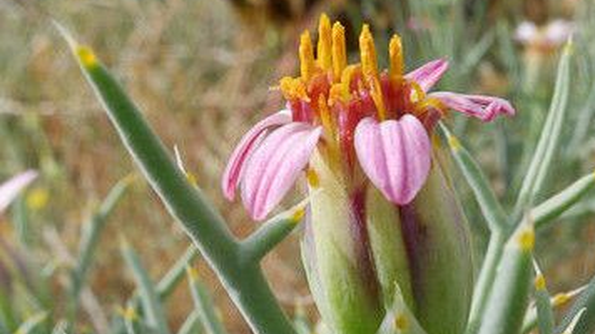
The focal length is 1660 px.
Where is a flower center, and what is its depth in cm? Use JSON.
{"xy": [350, 86], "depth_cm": 11.5}
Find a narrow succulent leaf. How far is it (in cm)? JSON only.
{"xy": [226, 261], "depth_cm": 10.3}
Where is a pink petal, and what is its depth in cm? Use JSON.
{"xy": [276, 166], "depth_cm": 11.0}
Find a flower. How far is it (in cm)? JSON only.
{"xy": [373, 204], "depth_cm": 11.2}
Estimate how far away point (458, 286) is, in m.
0.11
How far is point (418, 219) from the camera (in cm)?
11.2
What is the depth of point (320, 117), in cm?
11.5
